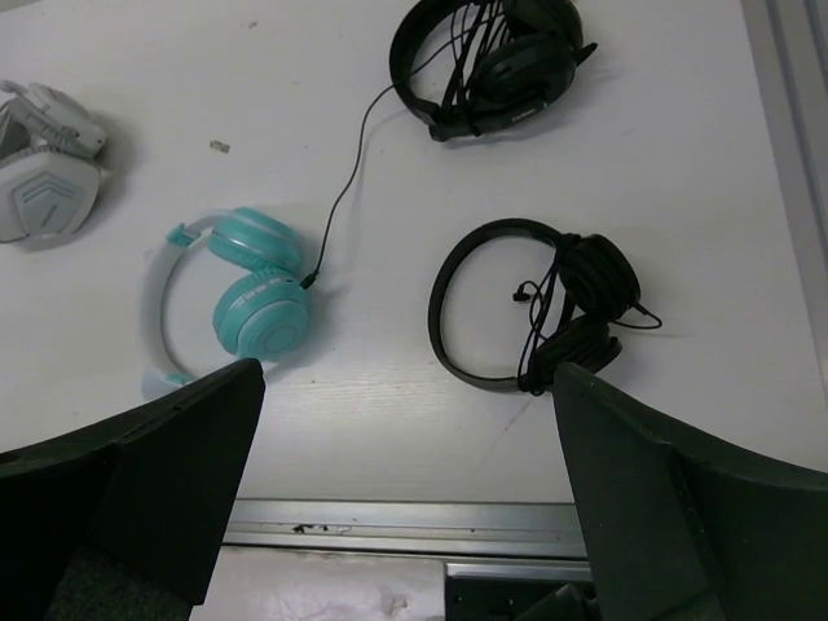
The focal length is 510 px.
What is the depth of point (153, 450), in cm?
9.1
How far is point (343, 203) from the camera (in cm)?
52.2
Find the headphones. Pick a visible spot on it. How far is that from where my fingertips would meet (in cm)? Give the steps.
Where the fingertips would meet: at (405, 372), depth: about 14.9 cm
Headphones: at (49, 181), depth: about 54.4 cm
Forward = object depth - fingertip depth = 54.4 - 14.9 = 39.5 cm
Right of the fingertips: about -40.1 cm
Down from the fingertips: about -15.5 cm
Straight-line distance = sqrt(forward^2 + right^2 + down^2) = sqrt(39.5^2 + (-40.1)^2 + (-15.5)^2) = 58.4 cm
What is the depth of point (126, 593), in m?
0.084
